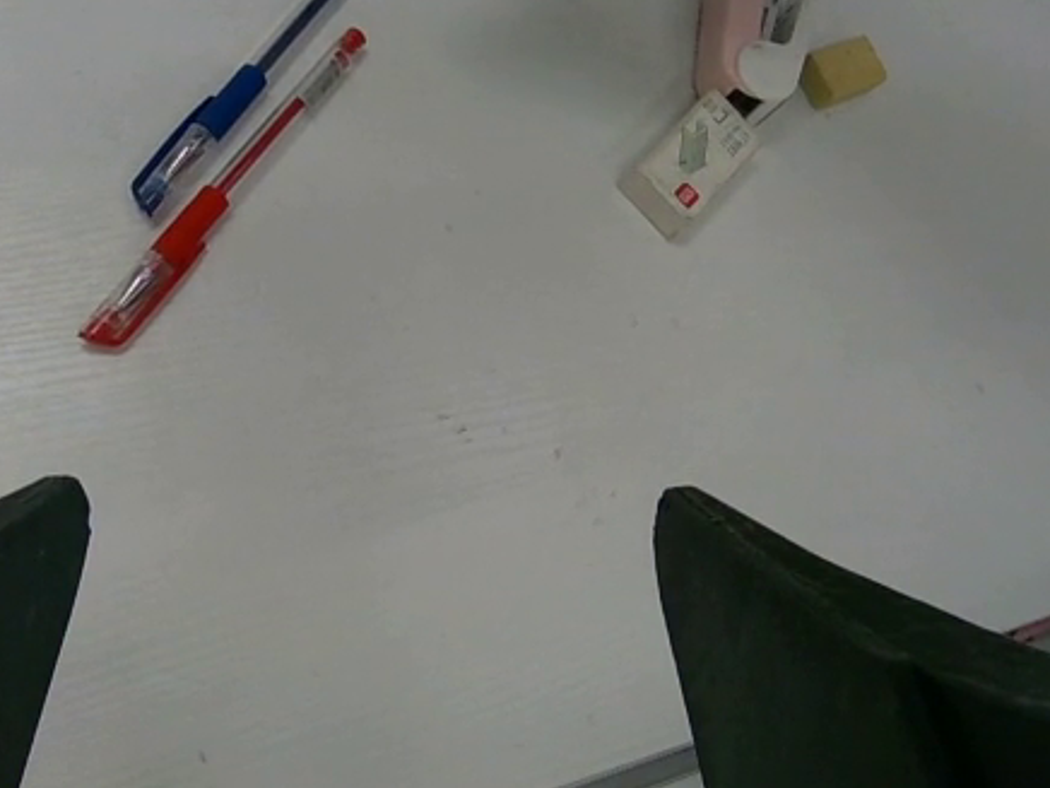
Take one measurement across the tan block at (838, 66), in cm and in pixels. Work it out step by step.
Physical size ≈ 2.5 cm
Edge pixels: (829, 43), (852, 99)
Size in the image = √((852 - 829)² + (99 - 43)²) = 61 px
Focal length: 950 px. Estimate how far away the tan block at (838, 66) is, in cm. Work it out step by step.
Distance from the camera = focal length × physical size / size in the image = 950 × 2.5 / 61 = 38.9 cm
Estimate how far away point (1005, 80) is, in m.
0.424
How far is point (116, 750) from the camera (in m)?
0.273
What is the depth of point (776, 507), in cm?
34.6
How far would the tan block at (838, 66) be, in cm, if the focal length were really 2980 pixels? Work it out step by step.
Distance from the camera = focal length × physical size / size in the image = 2980 × 2.5 / 61 = 122.1 cm
